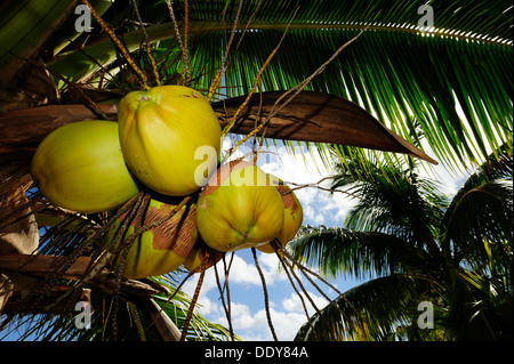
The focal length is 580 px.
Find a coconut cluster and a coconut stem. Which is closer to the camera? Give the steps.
Coconut cluster: at (166, 175), depth ≈ 110.9 cm
Coconut stem: at (265, 294), depth ≈ 126.4 cm
Compare the depths: 110.9 < 126.4
Answer: coconut cluster
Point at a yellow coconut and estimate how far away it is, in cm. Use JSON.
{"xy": [169, 138], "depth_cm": 109.2}
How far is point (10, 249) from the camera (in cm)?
180.3
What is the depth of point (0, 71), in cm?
145.4
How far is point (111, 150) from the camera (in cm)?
117.3
